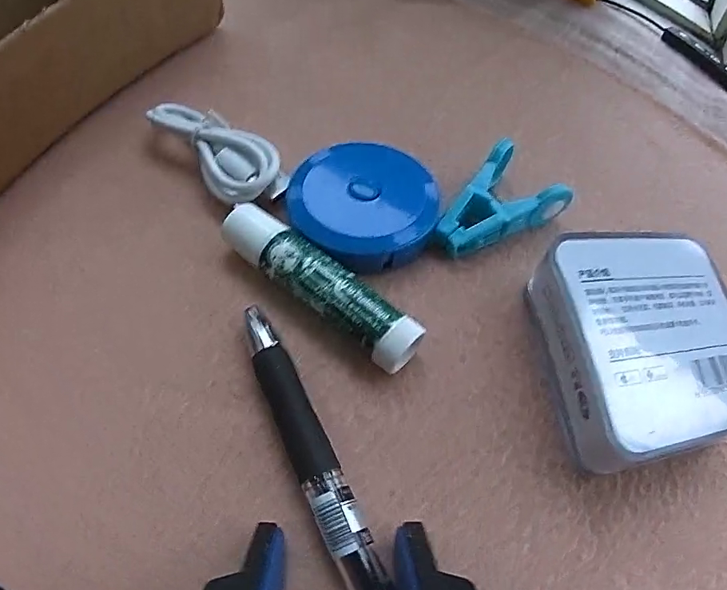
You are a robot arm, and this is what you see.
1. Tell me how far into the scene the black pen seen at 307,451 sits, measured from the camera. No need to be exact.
12 cm
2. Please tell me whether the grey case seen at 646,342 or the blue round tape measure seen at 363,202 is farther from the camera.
the blue round tape measure
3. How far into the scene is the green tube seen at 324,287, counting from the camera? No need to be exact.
14 cm
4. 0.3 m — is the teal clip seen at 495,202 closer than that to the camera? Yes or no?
yes
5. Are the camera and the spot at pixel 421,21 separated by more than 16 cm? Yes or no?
yes
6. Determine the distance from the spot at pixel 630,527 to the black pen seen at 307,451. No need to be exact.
10 cm
